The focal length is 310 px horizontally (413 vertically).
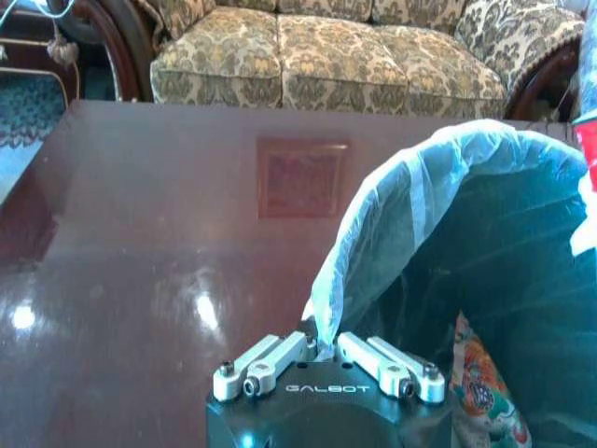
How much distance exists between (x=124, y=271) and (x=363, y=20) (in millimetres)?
1591

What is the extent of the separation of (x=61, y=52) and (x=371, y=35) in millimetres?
1342

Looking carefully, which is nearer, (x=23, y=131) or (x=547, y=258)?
(x=547, y=258)

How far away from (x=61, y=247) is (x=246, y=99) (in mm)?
842

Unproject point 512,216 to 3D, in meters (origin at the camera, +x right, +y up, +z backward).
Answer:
(0.193, 0.007, -0.276)

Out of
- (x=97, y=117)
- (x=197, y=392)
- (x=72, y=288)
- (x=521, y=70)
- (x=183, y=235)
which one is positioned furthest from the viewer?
(x=521, y=70)

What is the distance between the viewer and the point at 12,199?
22.81 inches

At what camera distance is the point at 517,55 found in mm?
1378

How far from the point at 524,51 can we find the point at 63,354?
1.786m

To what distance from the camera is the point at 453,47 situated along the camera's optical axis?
156.2 centimetres

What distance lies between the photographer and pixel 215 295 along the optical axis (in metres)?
0.505

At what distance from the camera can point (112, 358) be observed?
16.64 inches

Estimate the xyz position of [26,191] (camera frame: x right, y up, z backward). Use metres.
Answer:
(-0.555, 0.052, -0.604)

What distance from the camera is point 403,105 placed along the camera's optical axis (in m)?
1.318

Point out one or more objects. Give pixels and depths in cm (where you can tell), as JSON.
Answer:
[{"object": "colourful wrapper", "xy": [480, 392]}, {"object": "bag", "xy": [420, 205], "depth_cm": 22.7}]

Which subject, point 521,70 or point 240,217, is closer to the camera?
point 240,217

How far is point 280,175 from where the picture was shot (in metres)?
0.732

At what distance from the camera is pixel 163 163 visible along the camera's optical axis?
71.0 centimetres
